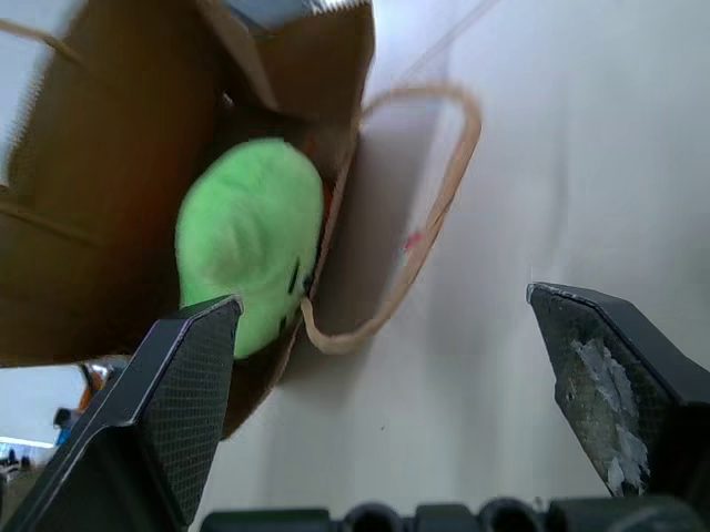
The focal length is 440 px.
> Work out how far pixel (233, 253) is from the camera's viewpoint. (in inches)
The depth is 7.0 inches.
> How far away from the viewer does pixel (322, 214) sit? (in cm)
That's 21.5 centimeters.
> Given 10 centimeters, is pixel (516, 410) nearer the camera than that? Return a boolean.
false
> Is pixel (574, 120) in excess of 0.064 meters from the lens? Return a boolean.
true
